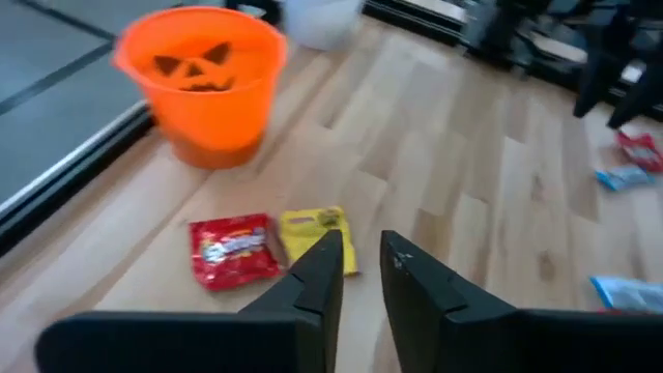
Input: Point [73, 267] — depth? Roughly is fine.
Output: around 286 mm
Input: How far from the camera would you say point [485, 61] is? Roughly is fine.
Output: around 609 mm
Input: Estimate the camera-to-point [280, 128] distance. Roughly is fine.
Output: around 426 mm
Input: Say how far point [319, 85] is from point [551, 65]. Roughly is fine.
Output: around 424 mm
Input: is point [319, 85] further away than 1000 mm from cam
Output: no
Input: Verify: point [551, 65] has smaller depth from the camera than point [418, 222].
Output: no
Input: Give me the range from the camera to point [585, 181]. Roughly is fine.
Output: around 458 mm
